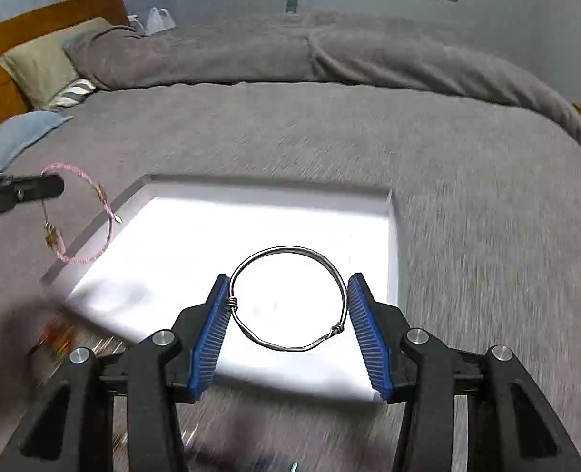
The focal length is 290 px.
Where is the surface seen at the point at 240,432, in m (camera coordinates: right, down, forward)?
(-0.031, 0.124, 0.151)

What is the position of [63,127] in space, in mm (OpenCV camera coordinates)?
(-726, -327, 674)

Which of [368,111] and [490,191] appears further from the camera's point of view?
[368,111]

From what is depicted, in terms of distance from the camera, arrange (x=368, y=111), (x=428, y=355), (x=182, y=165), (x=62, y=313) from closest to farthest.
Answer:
1. (x=428, y=355)
2. (x=62, y=313)
3. (x=182, y=165)
4. (x=368, y=111)

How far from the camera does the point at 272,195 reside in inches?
11.75

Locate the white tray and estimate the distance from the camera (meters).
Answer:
[392, 232], 0.235 meters

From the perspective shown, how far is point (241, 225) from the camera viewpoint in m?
0.293

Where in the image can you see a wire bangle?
[289, 340]

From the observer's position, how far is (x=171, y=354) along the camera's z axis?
0.237 ft

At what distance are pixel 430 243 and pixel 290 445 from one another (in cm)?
20.5

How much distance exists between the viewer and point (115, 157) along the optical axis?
1.511ft

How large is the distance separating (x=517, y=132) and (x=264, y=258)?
0.526 m

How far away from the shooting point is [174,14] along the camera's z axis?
1781mm

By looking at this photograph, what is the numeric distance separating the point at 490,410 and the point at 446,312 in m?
0.160

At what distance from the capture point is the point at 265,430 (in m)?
0.152

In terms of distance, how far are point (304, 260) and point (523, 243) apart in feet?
0.741

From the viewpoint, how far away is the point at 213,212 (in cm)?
31.1

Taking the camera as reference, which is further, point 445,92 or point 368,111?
point 445,92

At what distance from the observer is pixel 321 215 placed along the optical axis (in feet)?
0.950
